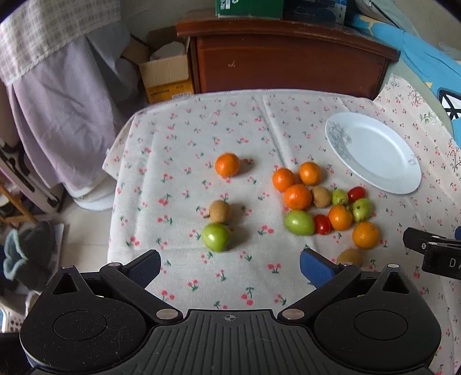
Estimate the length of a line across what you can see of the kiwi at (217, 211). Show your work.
True span: about 2.4 cm
Edges: (208, 211), (230, 211)
Span in pixels = 230 - 208 = 22 px
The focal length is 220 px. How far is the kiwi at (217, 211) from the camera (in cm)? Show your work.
Distance from the camera = focal length * true span / span in pixels = 220 * 2.4 / 22 = 24.0 cm
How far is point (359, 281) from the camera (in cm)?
8.2
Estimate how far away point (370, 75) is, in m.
0.370
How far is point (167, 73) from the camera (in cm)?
45.8
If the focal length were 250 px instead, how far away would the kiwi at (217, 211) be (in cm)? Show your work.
Distance from the camera = focal length * true span / span in pixels = 250 * 2.4 / 22 = 27.3 cm
